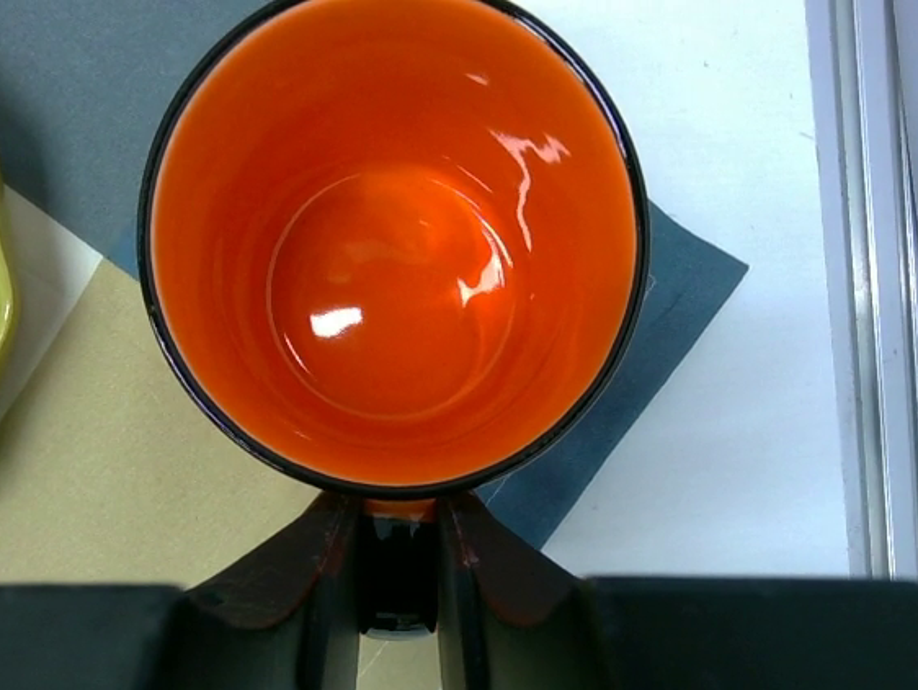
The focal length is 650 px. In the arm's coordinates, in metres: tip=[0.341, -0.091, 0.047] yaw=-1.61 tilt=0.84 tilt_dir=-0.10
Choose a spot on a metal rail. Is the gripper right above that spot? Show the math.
Metal rail: at (869, 278)
Going straight down, the gripper lands at: (397, 480)
Error right in the image ≈ 0.156 m
Error up in the image ≈ 0.055 m
Image right, in the arm's axes = (cos(yaw), sin(yaw)) = (cos(-1.61), sin(-1.61)) = (-0.039, -0.999)
Image up, in the arm's axes = (-sin(yaw), cos(yaw)) = (0.999, -0.039)
Move = error right × image right + error up × image up = 0.156 × (-0.039, -0.999) + 0.055 × (0.999, -0.039) = (0.049, -0.158) m
New position = tip + move = (0.341, -0.091) + (0.049, -0.158) = (0.390, -0.249) m
Distance to move = √(0.049² + (-0.158)²) = 0.165 m
Lined up (within 0.02 m)? 0.165 ≥ 0.02, so no
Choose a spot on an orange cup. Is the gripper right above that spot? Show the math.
Orange cup: at (397, 244)
Going straight down, the gripper lands at: (397, 480)
Error right in the image ≈ 0.002 m
Error up in the image ≈ 0.060 m
Image right, in the arm's axes = (cos(yaw), sin(yaw)) = (cos(-1.61), sin(-1.61)) = (-0.039, -0.999)
Image up, in the arm's axes = (-sin(yaw), cos(yaw)) = (0.999, -0.039)
Move = error right × image right + error up × image up = 0.002 × (-0.039, -0.999) + 0.060 × (0.999, -0.039) = (0.060, -0.004) m
New position = tip + move = (0.341, -0.091) + (0.060, -0.004) = (0.401, -0.095) m
Distance to move = √(0.060² + (-0.004)²) = 0.060 m
Lined up (within 0.02 m)? 0.060 ≥ 0.02, so no
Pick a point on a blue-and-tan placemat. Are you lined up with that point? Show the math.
Blue-and-tan placemat: at (665, 327)
Going straight down, the gripper lands at: (397, 480)
Error right in the image ≈ 0.083 m
Error up in the image ≈ 0.038 m
Image right, in the arm's axes = (cos(yaw), sin(yaw)) = (cos(-1.61), sin(-1.61)) = (-0.039, -0.999)
Image up, in the arm's axes = (-sin(yaw), cos(yaw)) = (0.999, -0.039)
Move = error right × image right + error up × image up = 0.083 × (-0.039, -0.999) + 0.038 × (0.999, -0.039) = (0.035, -0.084) m
New position = tip + move = (0.341, -0.091) + (0.035, -0.084) = (0.376, -0.175) m
Distance to move = √(0.035² + (-0.084)²) = 0.091 m
Lined up (within 0.02 m)? 0.091 ≥ 0.02, so no
